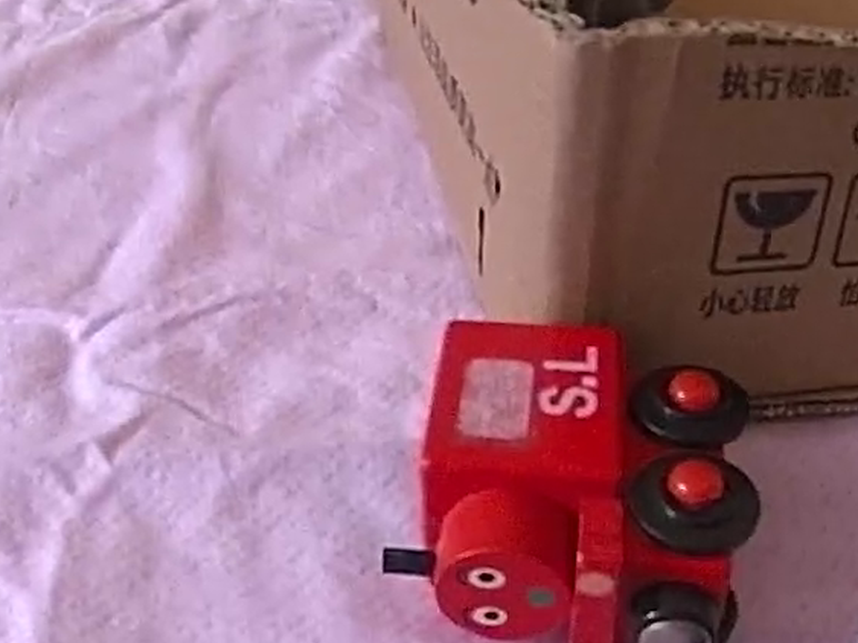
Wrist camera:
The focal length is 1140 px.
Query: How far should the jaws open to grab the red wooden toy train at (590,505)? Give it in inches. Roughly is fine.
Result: 2 in
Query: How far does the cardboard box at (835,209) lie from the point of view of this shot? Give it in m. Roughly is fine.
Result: Maybe 0.18 m.
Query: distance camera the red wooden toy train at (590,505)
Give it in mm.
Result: Roughly 157 mm from the viewpoint.
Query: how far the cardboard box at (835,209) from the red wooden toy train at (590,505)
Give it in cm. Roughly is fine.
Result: That's roughly 7 cm.
